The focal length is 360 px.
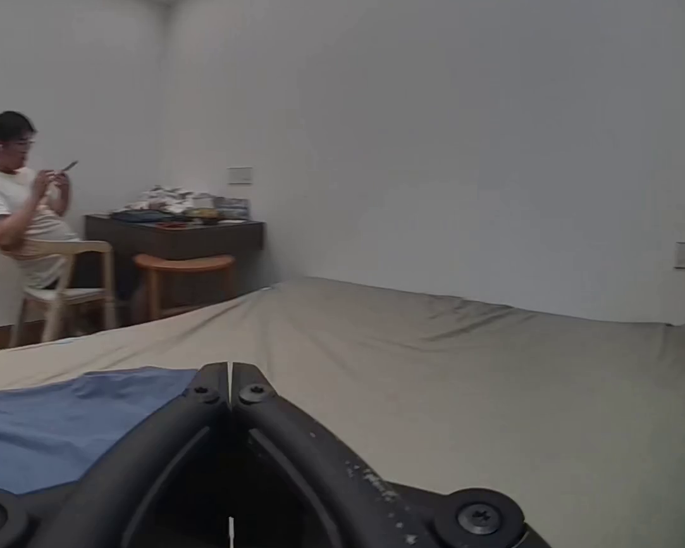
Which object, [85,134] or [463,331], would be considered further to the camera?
[85,134]

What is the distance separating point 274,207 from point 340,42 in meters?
0.893

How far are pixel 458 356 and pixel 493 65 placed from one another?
42.40 inches

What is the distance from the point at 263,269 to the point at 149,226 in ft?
2.170

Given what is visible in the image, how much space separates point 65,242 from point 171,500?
1543mm

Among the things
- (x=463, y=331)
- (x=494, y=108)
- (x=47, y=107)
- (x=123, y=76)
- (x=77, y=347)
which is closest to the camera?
(x=77, y=347)

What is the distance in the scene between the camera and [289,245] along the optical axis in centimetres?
180.1

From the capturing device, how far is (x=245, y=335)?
100.0 cm

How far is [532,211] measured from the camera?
4.188 ft

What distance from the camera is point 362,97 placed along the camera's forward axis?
1.477m

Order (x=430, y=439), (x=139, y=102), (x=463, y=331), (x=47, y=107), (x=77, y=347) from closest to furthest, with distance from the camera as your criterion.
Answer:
(x=430, y=439) → (x=77, y=347) → (x=463, y=331) → (x=47, y=107) → (x=139, y=102)

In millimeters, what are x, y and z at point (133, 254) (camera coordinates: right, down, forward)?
(-982, -68, 1497)

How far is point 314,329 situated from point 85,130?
71.45 inches

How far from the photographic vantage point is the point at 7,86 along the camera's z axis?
111.5 cm

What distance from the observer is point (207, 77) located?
6.059ft

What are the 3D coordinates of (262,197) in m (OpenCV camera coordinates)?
(-0.414, -0.400, 1.826)

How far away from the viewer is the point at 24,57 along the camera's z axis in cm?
114.7

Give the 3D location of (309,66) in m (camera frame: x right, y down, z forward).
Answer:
(-0.116, -0.999, 1.553)

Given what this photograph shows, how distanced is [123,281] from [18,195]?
2.251ft

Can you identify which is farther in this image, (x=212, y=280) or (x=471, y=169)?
(x=212, y=280)

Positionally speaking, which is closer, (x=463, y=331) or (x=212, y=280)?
(x=463, y=331)

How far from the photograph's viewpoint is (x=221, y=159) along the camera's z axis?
1903 mm

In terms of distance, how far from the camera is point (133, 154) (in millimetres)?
1955
